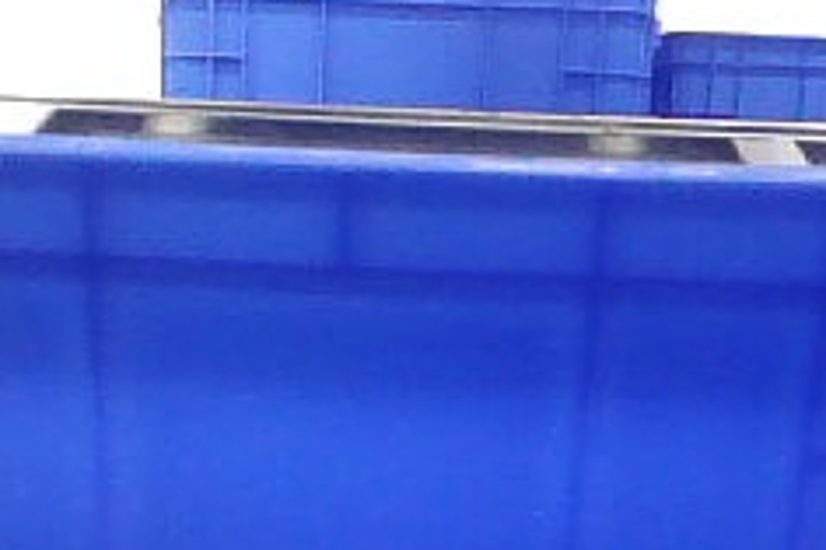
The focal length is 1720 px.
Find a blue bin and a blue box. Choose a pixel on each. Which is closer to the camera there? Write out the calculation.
Blue bin: at (313, 33), depth ~ 149.6 cm
Blue box: at (803, 78), depth ~ 180.5 cm
Comparison: 149.6 < 180.5
Answer: blue bin
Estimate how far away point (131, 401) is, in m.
0.491
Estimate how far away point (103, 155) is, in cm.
46.2
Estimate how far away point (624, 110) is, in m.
1.491
